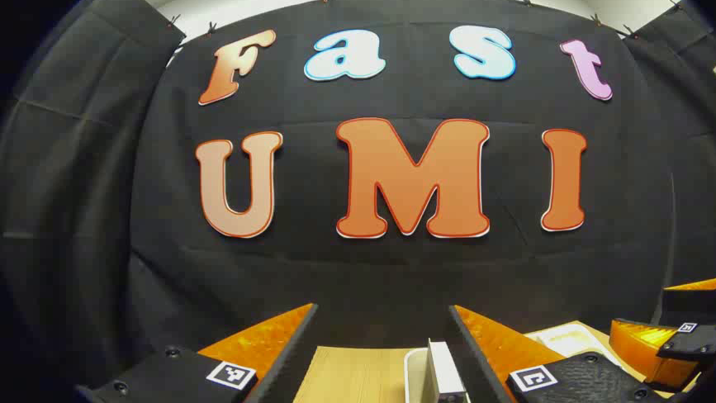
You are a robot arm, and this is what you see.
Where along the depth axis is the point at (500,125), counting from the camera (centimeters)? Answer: Its depth is about 57cm.
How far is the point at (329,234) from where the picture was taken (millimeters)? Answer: I'd estimate 652mm.
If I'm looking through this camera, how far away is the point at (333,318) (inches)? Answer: Approximately 26in.
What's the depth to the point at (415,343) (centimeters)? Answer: Approximately 64cm.
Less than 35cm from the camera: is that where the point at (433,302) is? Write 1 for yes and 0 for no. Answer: 0
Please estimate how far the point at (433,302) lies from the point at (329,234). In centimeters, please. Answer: I get 34cm.
